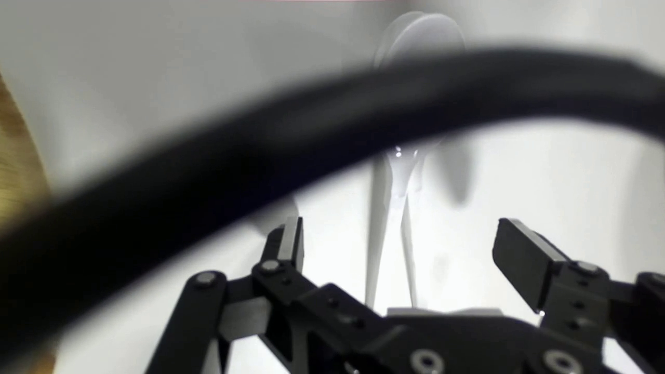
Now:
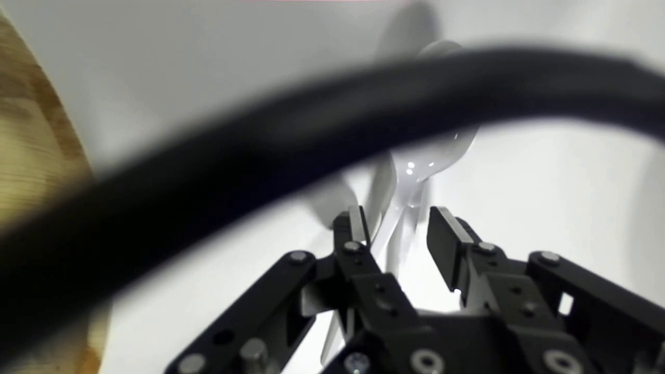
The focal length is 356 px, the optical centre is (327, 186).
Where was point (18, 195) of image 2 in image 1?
out of view
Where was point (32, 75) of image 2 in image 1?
out of view
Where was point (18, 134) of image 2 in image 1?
out of view
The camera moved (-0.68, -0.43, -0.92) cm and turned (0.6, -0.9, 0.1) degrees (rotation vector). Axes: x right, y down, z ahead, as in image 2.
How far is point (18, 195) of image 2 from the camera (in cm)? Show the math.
Match in image 1: out of view, so can't triangulate
Depth ≈ 13.1 cm
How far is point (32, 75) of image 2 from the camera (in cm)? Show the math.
Match in image 1: out of view, so can't triangulate
Depth ≈ 10.3 cm
